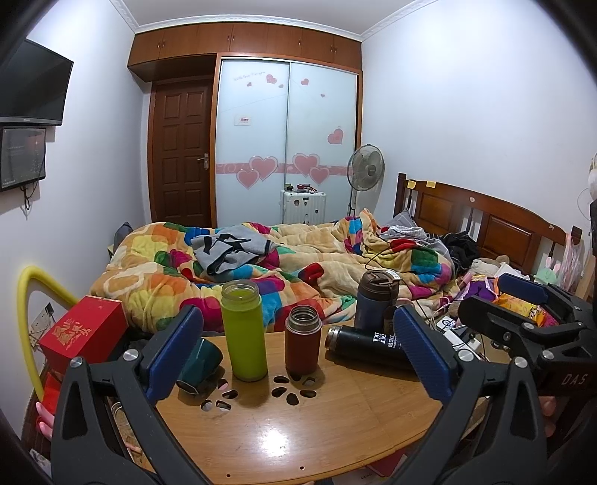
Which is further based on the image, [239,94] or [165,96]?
[165,96]

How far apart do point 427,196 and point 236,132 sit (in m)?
1.774

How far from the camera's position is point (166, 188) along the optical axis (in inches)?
96.12

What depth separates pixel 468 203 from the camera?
110.7 centimetres

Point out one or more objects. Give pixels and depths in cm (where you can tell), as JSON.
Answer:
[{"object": "lime green bottle", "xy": [244, 329], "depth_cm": 30.4}, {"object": "dark green cup", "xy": [199, 360], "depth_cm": 30.5}, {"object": "colourful quilt", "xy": [298, 261], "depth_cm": 92.5}, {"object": "smaller red-brown flask", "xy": [302, 339], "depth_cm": 33.2}, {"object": "red box", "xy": [84, 332]}, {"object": "round wooden table", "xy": [298, 440]}]

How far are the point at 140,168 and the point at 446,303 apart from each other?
3175 mm

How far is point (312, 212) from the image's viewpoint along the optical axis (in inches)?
77.30

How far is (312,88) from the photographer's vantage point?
198.1 cm

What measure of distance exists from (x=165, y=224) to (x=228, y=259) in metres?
0.507

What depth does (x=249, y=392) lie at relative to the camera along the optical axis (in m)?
0.317

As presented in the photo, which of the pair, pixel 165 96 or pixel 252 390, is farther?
pixel 165 96

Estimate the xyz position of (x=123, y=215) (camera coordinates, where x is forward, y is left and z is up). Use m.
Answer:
(1.829, 1.791, 0.268)

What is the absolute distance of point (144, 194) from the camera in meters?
2.366

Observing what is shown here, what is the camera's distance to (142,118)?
6.661 ft

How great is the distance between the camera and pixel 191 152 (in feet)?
7.834

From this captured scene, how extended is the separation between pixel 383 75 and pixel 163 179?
2726 millimetres

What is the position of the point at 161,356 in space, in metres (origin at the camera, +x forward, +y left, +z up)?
(0.071, 0.054, -0.046)

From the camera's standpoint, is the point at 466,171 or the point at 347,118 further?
the point at 347,118
